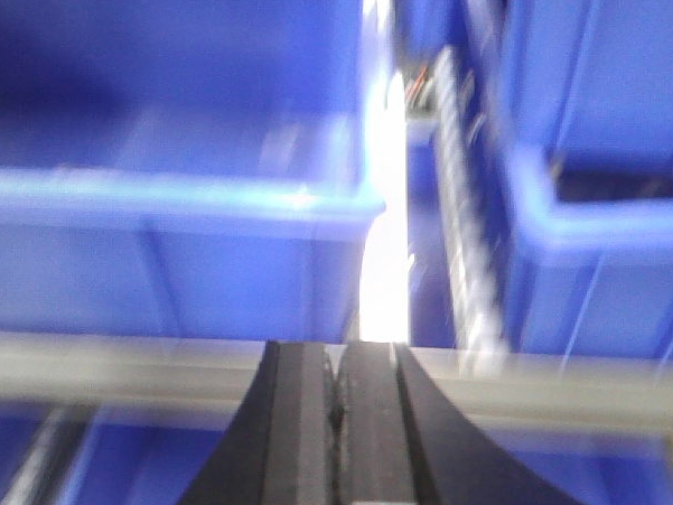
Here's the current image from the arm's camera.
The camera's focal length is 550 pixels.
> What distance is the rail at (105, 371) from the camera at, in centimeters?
44.6 cm
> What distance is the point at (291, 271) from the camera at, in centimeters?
35.7 cm
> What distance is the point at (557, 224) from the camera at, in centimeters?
32.4 cm
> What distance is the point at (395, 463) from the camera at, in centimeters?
8.3 cm
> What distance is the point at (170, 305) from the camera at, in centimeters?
39.1 cm
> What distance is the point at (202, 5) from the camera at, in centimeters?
56.1 cm
